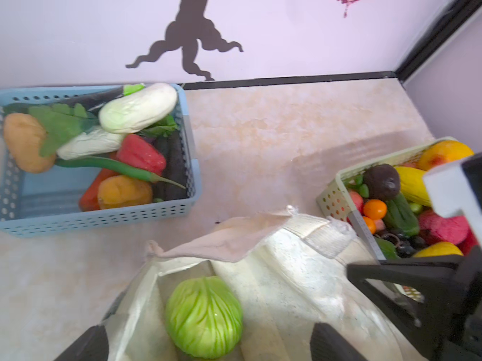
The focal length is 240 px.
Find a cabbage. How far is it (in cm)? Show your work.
Location: (202, 308)
Opposite edges: (166, 321), (242, 314)
Span in the image = √((242 - 166)² + (321 - 314)²) = 76 px
True span ≈ 9.4 cm
Distance from the camera = focal length × true span / span in the image = 240 × 9.4 / 76 = 29.7 cm
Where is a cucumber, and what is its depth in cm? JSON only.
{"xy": [400, 218], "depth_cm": 40.6}
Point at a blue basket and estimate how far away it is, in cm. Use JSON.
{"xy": [26, 205], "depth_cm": 38.4}
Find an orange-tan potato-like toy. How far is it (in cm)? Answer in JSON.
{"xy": [23, 129], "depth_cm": 35.0}
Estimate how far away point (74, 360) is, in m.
0.074
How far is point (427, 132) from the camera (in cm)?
57.8
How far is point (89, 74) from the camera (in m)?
0.493
